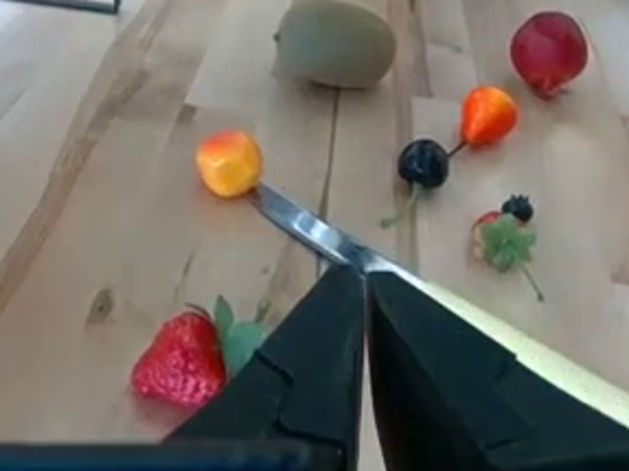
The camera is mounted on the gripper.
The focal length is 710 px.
> Is the kiwi at x=334, y=42 narrower than 10 centimeters or not? (yes/no)
yes
> In terms of the image's left and right, which way does the red apple-like ball at x=549, y=38 go to reach the kiwi at x=334, y=42?
left
> in the photo, does the knife at x=290, y=211 have to go down or up to get to the kiwi at x=334, y=42?
up
> Compared to the red apple-like ball at x=549, y=38, is the knife at x=290, y=211 more to the left or to the right in this photo?
left
> Do you think the red apple-like ball at x=549, y=38 is too wide for the gripper fingers if they open to 2 centimeters? (yes/no)
yes
> If you start at the red apple-like ball at x=549, y=38 and move toward the knife at x=290, y=211 in the picture, do you go down or up?
down
